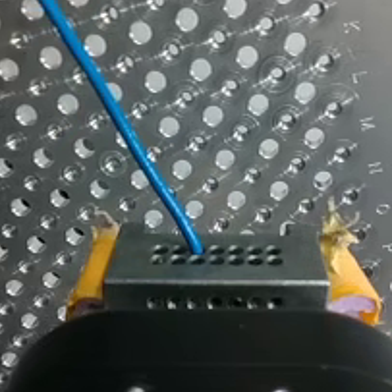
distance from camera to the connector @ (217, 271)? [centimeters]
The depth is 11.2 centimeters.
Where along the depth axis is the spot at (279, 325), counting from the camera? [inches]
3.4 inches.
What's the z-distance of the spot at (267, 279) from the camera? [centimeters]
The camera is 11.0 centimeters from the spot at (267, 279).
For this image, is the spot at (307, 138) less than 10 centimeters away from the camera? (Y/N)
N.
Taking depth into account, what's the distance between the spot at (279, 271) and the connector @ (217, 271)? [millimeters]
Somewhere around 12 millimeters.
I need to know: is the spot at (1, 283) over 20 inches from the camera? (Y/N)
N.
